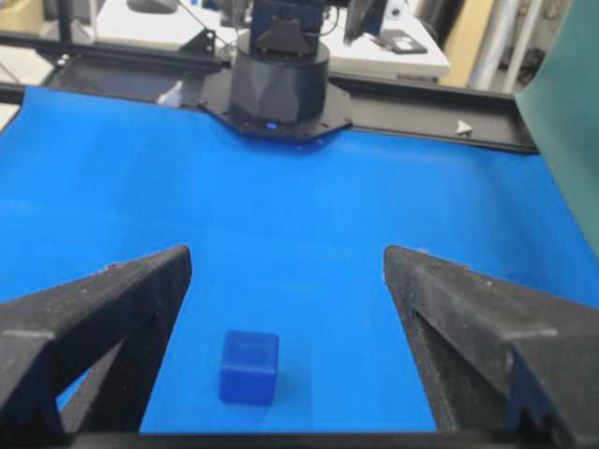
breadth of the blue block at (249, 367) (centimetres): 3.9
